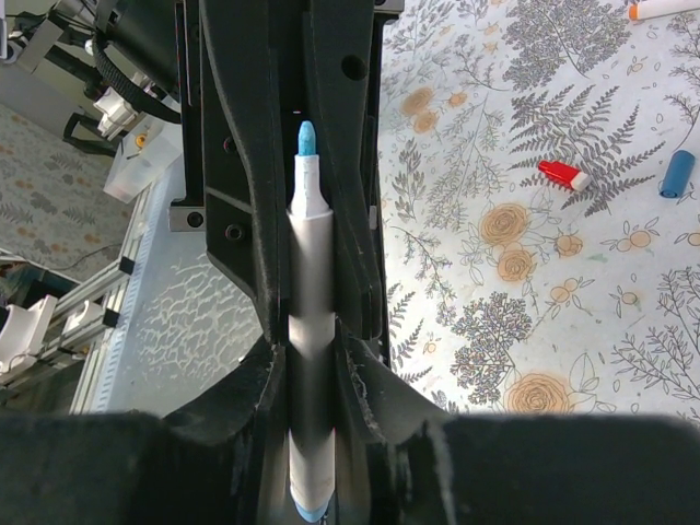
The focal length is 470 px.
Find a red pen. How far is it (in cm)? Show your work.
Position in the image: (571, 177)
Endpoints: (538, 164), (587, 184)
Span in the image = sqrt((587 - 538)^2 + (184 - 164)^2) = 53 px
Real span: about 4.1 cm
Depth = focal length * real span / span in the image = 470 * 4.1 / 53 = 36.4 cm
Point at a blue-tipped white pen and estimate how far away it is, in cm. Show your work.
Position in the image: (310, 360)
Endpoints: (289, 322), (334, 322)
Span in the image = 334 - 289 = 45 px
Real span: about 1.1 cm
Depth = focal length * real span / span in the image = 470 * 1.1 / 45 = 11.5 cm
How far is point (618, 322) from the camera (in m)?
0.296
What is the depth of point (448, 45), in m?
0.542
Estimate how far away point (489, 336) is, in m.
0.349
